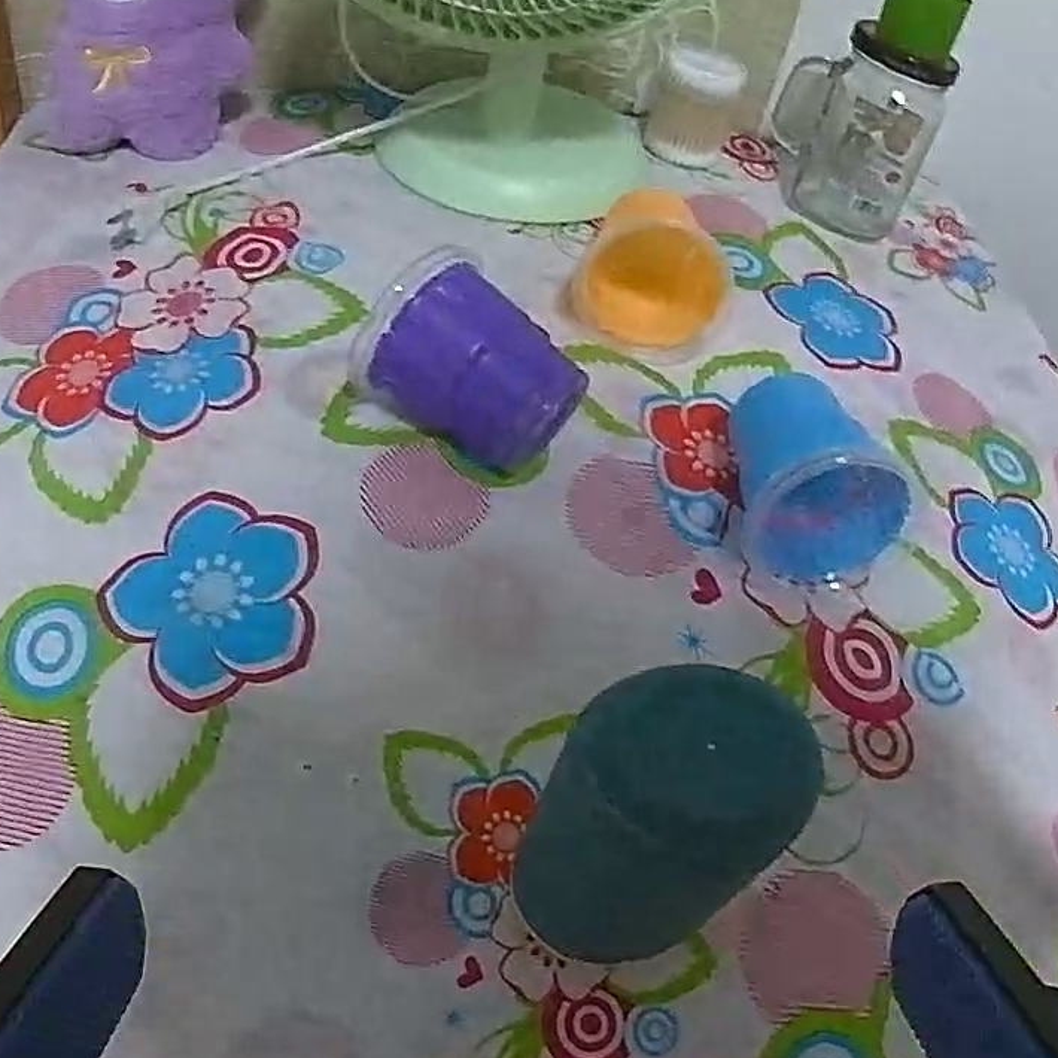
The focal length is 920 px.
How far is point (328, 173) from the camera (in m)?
0.51
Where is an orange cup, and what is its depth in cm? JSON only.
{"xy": [647, 285], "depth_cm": 45.2}
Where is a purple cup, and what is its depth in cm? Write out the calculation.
Pixel: (447, 352)
Endpoints: (379, 302), (566, 418)
Apparent span = sqrt((566 - 379)^2 + (418 - 302)^2) = 220 px
Physical span ≈ 9.0 cm
Distance = focal length * physical span / apparent span = 920 * 9.0 / 220 = 37.6 cm
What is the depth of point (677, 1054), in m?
0.27
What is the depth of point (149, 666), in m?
0.32
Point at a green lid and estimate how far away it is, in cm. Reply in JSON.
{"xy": [929, 9], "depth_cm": 42.2}
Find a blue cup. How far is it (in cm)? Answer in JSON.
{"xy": [803, 520], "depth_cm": 39.7}
